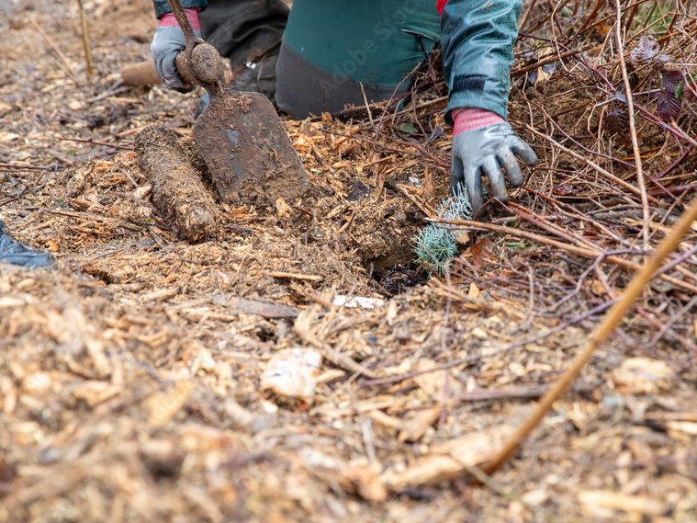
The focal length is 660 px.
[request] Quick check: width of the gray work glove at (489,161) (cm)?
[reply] Around 13.0 cm, I'd say.
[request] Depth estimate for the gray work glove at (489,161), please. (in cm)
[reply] Looks like 101.1 cm.
